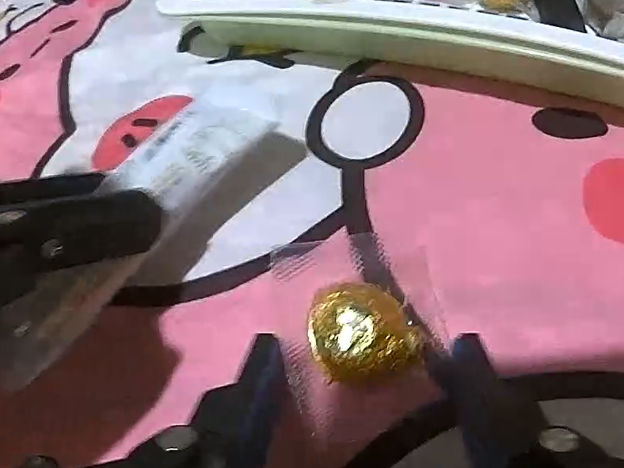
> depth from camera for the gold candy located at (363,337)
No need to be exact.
12 centimetres
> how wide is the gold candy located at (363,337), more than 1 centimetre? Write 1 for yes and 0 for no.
1
